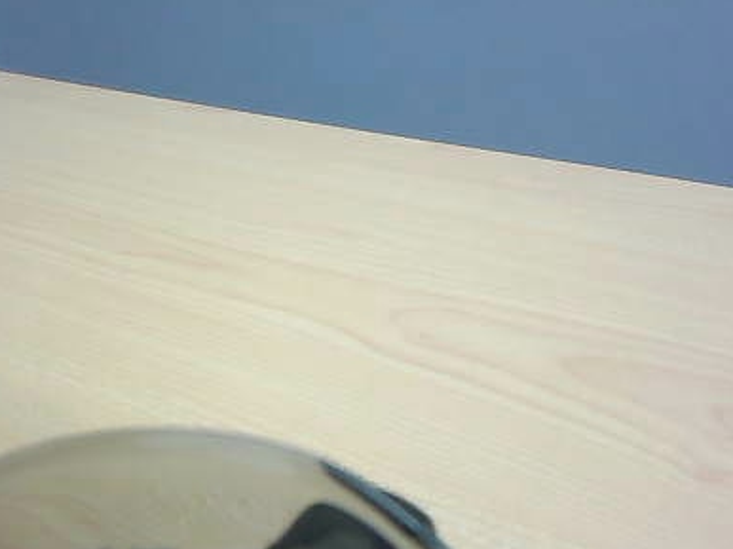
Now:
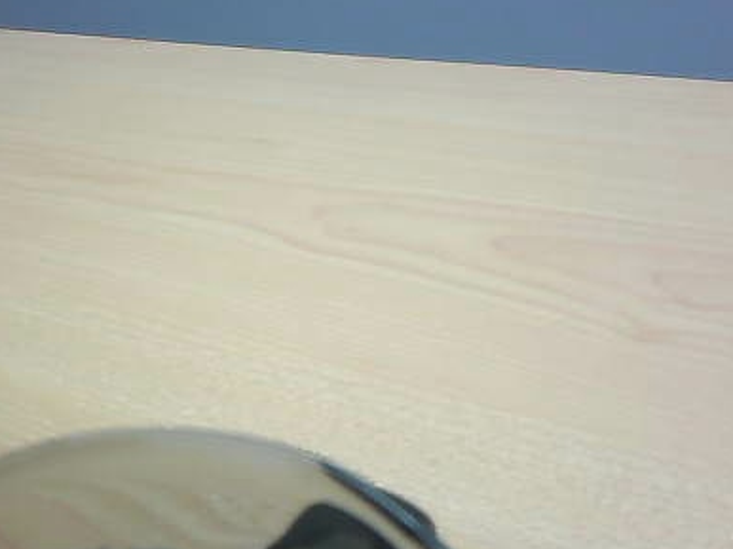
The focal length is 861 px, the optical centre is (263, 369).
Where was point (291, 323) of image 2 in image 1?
[373, 434]
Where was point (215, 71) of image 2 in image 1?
[293, 149]
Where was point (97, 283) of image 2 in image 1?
[192, 377]
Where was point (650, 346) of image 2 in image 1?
[711, 486]
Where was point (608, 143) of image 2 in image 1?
[673, 259]
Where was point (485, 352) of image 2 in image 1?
[555, 480]
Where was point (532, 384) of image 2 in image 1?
[600, 518]
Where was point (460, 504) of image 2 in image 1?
out of view
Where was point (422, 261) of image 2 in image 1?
[495, 376]
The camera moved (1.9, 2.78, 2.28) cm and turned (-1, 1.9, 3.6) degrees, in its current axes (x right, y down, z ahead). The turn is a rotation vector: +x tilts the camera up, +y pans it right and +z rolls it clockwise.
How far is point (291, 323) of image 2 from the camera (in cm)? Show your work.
In image 1: (373, 434)
Lens distortion: small
Corrected for the turn = (373, 434) rotated by (1, -1.9, -3.6) degrees = (347, 413)
Shift in y = 413 - 323 = 90 px
Pixels from centre = 413 - 369 = 44 px
Depth = (focal length × move down - pixels from centre × move ahead) / shift = (861 × 2.78 - 44 × 2.28) / 90 = (2393.58 - 100.32) / 90 = 2293.26 / 90 = 25.5 cm
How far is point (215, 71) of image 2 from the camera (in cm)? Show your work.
In image 1: (293, 149)
Lens distortion: small
Corrected for the turn = (293, 149) rotated by (1, -1.9, -3.6) degrees = (250, 132)
Shift in y = 132 - 71 = 61 px
Pixels from centre = 132 - 369 = -237 px
Depth = (focal length × move down - pixels from centre × move ahead) / shift = (861 × 2.78 - (-237) × 2.28) / 61 = (2393.58 - (-540.36)) / 61 = 2933.94 / 61 = 48.1 cm
